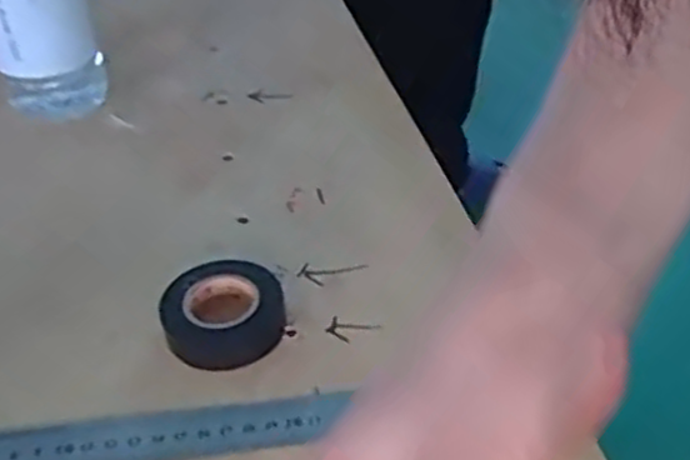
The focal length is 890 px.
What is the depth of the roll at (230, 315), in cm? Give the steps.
Opposite edges: (158, 315), (286, 315)
Real size ~ 6.5 cm
Size in the image = 286 - 158 = 128 px
Depth = focal length * real size / size in the image = 890 * 6.5 / 128 = 45.2 cm
